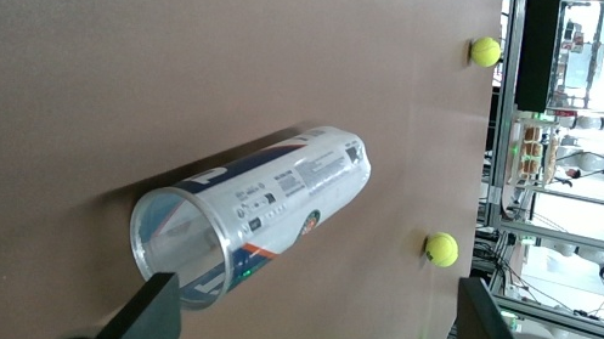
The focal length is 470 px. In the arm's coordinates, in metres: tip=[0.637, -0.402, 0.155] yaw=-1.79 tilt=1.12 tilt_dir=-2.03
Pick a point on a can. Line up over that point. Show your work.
Can: at (212, 229)
Spot straight below the gripper: (39, 212)
Offset right in the picture ≈ 0.070 m
Offset up in the picture ≈ -0.036 m
Picture right, in the arm's axes = (cos(yaw), sin(yaw)) = (cos(-1.79), sin(-1.79)) = (-0.217, -0.976)
Picture up, in the arm's axes = (-sin(yaw), cos(yaw)) = (0.976, -0.217)
Move = offset right × picture right + offset up × picture up = 0.070 × (-0.217, -0.976) + (-0.036) × (0.976, -0.217) = (-0.050, -0.061) m
New position = tip + move = (0.637, -0.402) + (-0.050, -0.061) = (0.587, -0.463) m
Distance to move = √((-0.050)² + (-0.061)²) = 0.079 m
Lined up before the move (within 0.02 m)? 0.079 ≥ 0.02, so no
